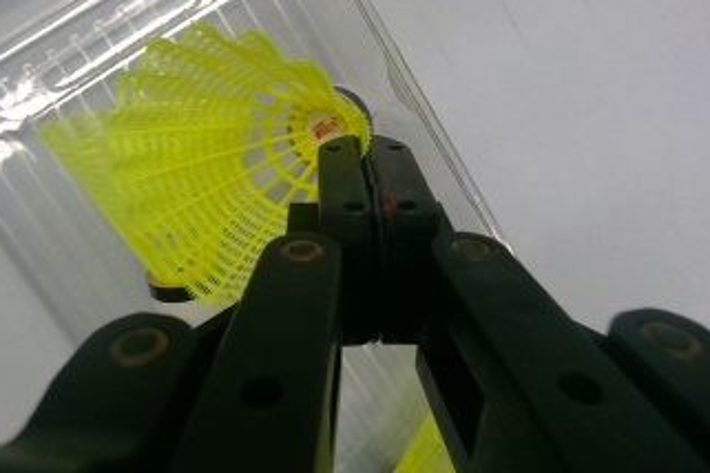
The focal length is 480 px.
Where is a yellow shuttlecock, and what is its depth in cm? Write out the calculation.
Pixel: (191, 162)
Opposite edges: (118, 229), (318, 69)
Size in pixels = √((318 − 118)² + (229 − 69)²) = 256 px
Real size ≈ 8.8 cm
Distance = focal length × real size ÷ size in pixels = 480 × 8.8 ÷ 256 = 16.5 cm
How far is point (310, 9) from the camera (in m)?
0.185
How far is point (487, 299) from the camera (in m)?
0.068
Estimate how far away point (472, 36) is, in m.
0.190
